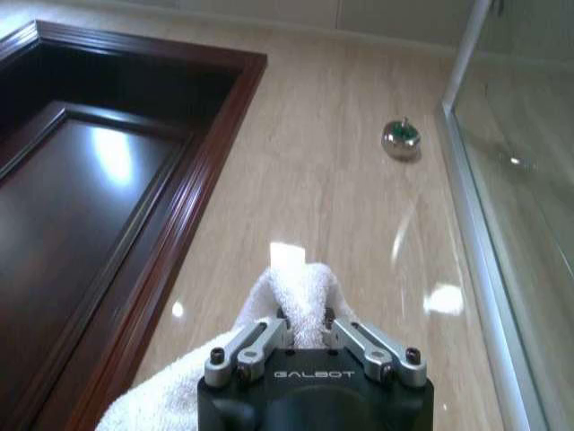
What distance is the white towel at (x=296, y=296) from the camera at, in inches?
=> 7.6 inches
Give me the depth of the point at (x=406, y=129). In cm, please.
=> 69.4 centimeters
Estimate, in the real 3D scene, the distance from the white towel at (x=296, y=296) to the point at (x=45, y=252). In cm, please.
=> 69.4 centimeters
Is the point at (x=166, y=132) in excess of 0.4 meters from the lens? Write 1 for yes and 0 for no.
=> 1
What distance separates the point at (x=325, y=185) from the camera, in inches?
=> 24.7 inches
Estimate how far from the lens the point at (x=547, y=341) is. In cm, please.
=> 39.5 centimeters
